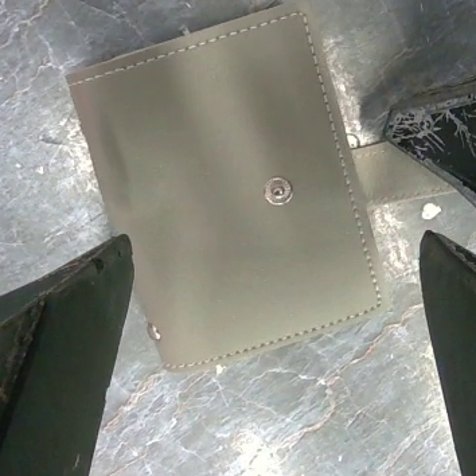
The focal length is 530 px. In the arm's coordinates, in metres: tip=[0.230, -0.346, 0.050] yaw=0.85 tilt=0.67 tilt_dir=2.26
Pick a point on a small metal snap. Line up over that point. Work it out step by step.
Small metal snap: pixel (279, 188)
Going straight down, the gripper lands at: (266, 227)
Offset right in the picture ≈ 0.004 m
Offset up in the picture ≈ 0.013 m
Picture right, in the arm's axes = (cos(yaw), sin(yaw)) = (cos(0.85), sin(0.85)) = (0.660, 0.751)
Picture up, in the arm's axes = (-sin(yaw), cos(yaw)) = (-0.751, 0.660)
Move = offset right × picture right + offset up × picture up = 0.004 × (0.660, 0.751) + 0.013 × (-0.751, 0.660) = (-0.007, 0.012) m
Goal = tip + move = (0.230, -0.346) + (-0.007, 0.012) = (0.223, -0.334) m
Length of the move = √((-0.007)² + 0.012²) = 0.014 m
Already lined up (within 0.02 m)? 0.014 < 0.02, so yes
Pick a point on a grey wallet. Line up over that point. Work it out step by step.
Grey wallet: pixel (213, 127)
Going straight down, the gripper lands at: (266, 227)
Offset right in the picture ≈ -0.017 m
Offset up in the picture ≈ 0.033 m
Picture right, in the arm's axes = (cos(yaw), sin(yaw)) = (cos(0.85), sin(0.85)) = (0.660, 0.751)
Picture up, in the arm's axes = (-sin(yaw), cos(yaw)) = (-0.751, 0.660)
Move = offset right × picture right + offset up × picture up = -0.017 × (0.660, 0.751) + 0.033 × (-0.751, 0.660) = (-0.036, 0.009) m
Goal = tip + move = (0.230, -0.346) + (-0.036, 0.009) = (0.194, -0.337) m
Length of the move = √((-0.036)² + 0.009²) = 0.037 m
Already lined up (within 0.02 m)? 0.037 ≥ 0.02, so no
